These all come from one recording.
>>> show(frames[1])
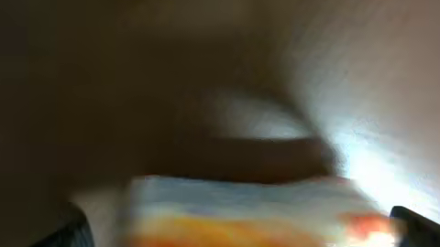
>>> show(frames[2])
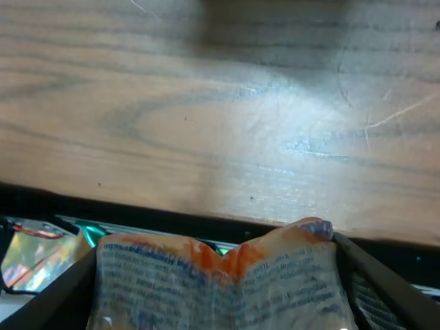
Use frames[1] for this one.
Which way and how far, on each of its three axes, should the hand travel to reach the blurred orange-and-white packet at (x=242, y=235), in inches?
0.1 inches to the right, 0.4 inches up and 0.4 inches back, relative to the hand.
